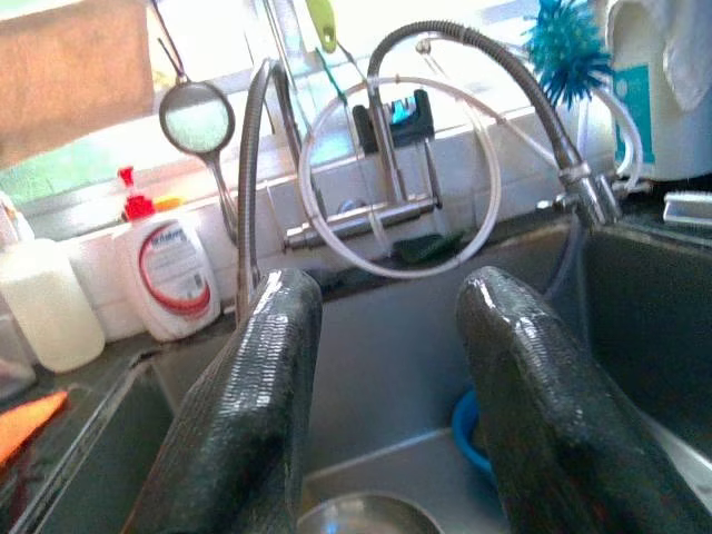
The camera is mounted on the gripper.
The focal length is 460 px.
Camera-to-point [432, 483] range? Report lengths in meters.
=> About 0.482 m.
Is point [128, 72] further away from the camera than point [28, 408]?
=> Yes.
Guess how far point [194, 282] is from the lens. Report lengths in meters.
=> About 0.483 m.
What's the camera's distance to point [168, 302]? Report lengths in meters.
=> About 0.470 m.
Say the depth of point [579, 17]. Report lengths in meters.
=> About 0.353 m.
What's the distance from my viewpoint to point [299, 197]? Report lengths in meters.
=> About 0.500 m.
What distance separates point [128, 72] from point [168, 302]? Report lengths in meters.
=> About 0.249 m.
